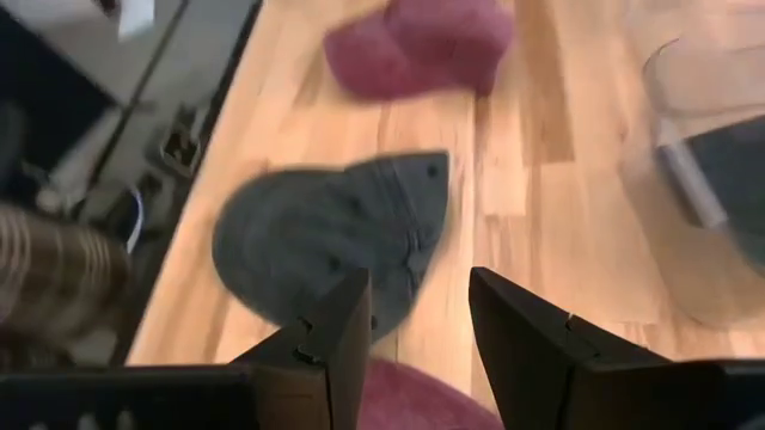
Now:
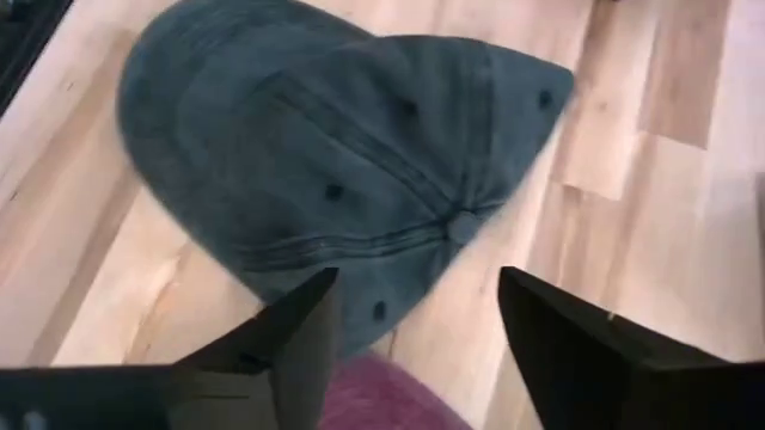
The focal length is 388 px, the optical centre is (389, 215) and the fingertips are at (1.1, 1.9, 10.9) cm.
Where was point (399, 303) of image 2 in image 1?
[390, 317]
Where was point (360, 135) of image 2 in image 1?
[337, 226]
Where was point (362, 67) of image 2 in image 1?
[327, 191]
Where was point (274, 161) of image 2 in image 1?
[293, 253]
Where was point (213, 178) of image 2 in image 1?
[269, 277]
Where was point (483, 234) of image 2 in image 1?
[439, 263]
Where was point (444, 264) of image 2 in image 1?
[414, 287]
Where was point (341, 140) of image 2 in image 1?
[328, 232]
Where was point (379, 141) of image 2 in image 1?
[349, 226]
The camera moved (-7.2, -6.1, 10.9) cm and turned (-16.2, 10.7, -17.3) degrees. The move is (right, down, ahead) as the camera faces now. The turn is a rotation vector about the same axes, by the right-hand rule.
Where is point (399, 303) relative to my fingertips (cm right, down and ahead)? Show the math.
In image 1: (390, 317)
Lens distortion: small
With the camera's turn undone = (390, 317) rotated by (16.2, -10.7, 17.3) degrees = (305, 192)
Disparity in y = 192 - 303 = -111 px
Pixels from centre = 192 - 215 = -23 px
Depth = (focal length * move down - pixels from centre * move ahead) / disparity = (388 * (-6.1) - (-23) * 10.9) / (-111) = (-2366.8 - (-250.7)) / (-111) = -2116.1 / (-111) = 19.1 cm
Right of the camera = (x - centre x) * depth / focal length = (399 - 389) * 19.1 / 388 = 0.5 cm
Down from the camera = (y - centre y) * depth / focal length = (303 - 215) * 19.1 / 388 = 4.3 cm
From the fingertips = (right, down, depth) - fingertips = (0.5, 4.3, 19.1) - (1.1, 1.9, 10.9) = (-0.6, 2.4, 8.2) cm
Would the fingertips close on that exact spot? no
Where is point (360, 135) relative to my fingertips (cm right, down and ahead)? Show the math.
In image 1: (337, 226)
Lens distortion: small
With the camera's turn undone = (337, 226) rotated by (16.2, -10.7, 17.3) degrees = (274, 84)
Disparity in x = 274 - 360 = -86 px
Pixels from centre = 274 - 389 = -115 px
Depth = (focal length * move right - pixels from centre * move ahead) / disparity = (388 * (-7.2) - (-115) * 10.9) / (-86) = (-2793.6 - (-1253.5)) / (-86) = -1540.1 / (-86) = 17.9 cm
Right of the camera = (x - centre x) * depth / focal length = (360 - 389) * 17.9 / 388 = -1.3 cm
Down from the camera = (y - centre y) * depth / focal length = (135 - 215) * 17.9 / 388 = -3.7 cm
From the fingertips = (right, down, depth) - fingertips = (-1.3, -3.7, 17.9) - (1.1, 1.9, 10.9) = (-2.4, -5.6, 7.0) cm
Would the fingertips close on that exact spot? no
